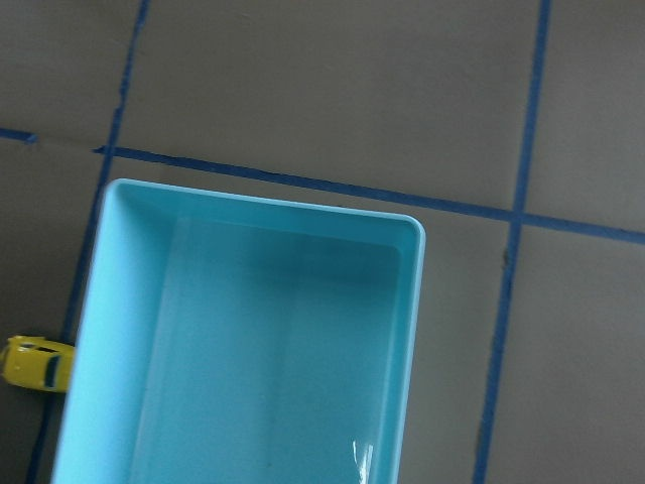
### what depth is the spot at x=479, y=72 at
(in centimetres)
Approximately 43.8 centimetres

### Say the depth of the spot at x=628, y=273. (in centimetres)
Approximately 39.9 centimetres

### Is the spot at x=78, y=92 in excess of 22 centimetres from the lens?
Yes

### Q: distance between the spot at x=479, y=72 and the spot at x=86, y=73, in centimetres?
Approximately 40.5 centimetres

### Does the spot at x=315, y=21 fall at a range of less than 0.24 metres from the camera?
No

